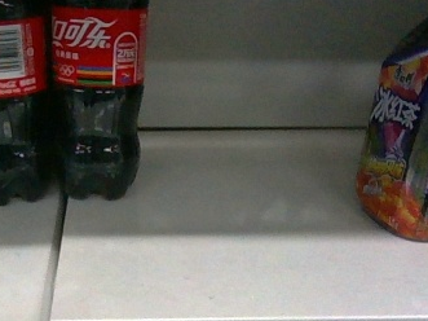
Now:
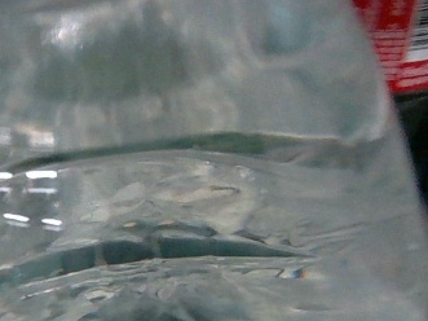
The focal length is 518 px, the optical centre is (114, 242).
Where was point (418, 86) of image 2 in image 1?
[8, 94]
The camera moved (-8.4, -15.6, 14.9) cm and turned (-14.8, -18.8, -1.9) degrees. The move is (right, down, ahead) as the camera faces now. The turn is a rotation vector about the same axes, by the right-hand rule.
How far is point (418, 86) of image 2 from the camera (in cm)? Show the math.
In image 1: (8, 94)
Lens distortion: small
Without the rotation = (8, 94) rotated by (14.8, 18.8, 1.9) degrees = (186, -65)
Disparity in x = 186 - 418 = -232 px
Pixels from centre = 186 - 114 = 72 px
Depth = (focal length * move right - pixels from centre * move ahead) / disparity = (518 * (-8.4) - 72 * 14.9) / (-232) = (-4351.2 - 1072.8) / (-232) = -5424 / (-232) = 23.4 cm
